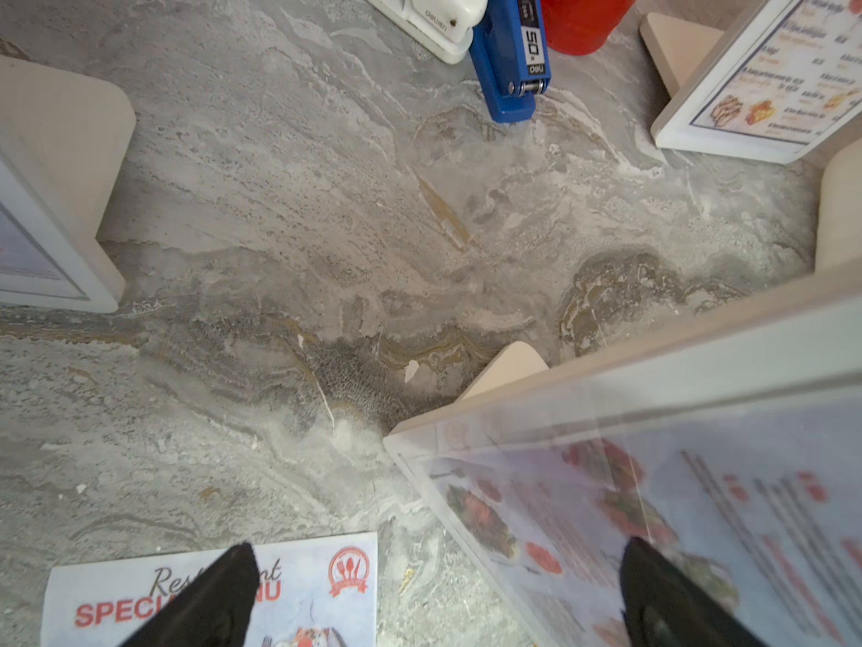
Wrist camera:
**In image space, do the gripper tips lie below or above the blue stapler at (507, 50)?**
In the image, the gripper tips are below the blue stapler at (507, 50).

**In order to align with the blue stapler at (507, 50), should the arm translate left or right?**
right

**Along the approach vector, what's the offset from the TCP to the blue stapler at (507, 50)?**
It's 21.0 cm.

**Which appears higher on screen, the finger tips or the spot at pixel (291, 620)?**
In the photo, the finger tips appear higher than the spot at pixel (291, 620).

